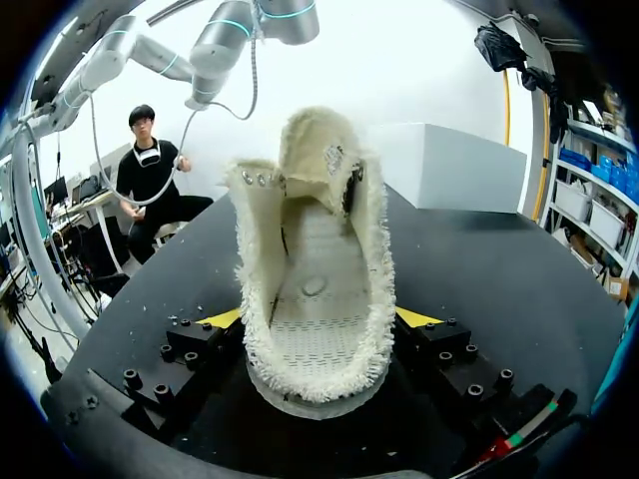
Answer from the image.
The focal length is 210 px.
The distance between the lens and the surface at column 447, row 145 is 0.267 m.
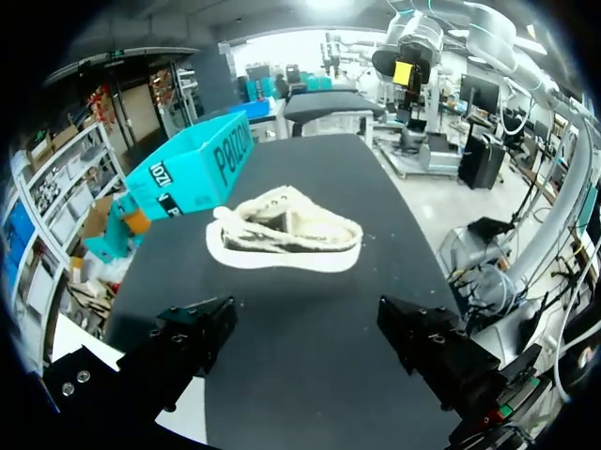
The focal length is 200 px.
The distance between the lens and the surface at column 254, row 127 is 1.278 m.
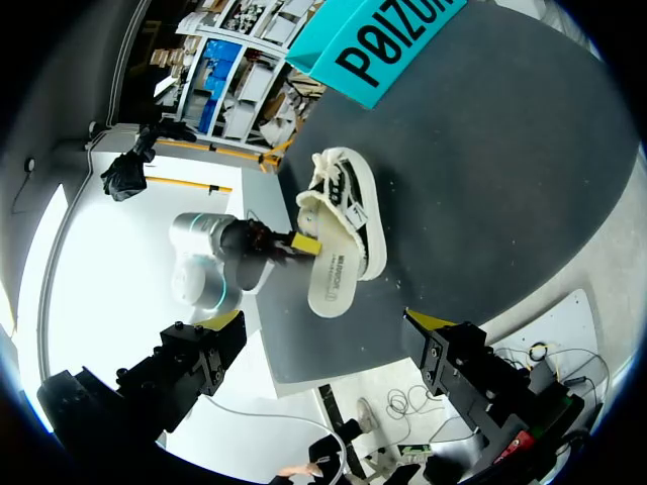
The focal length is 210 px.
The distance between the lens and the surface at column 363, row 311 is 0.357 m.
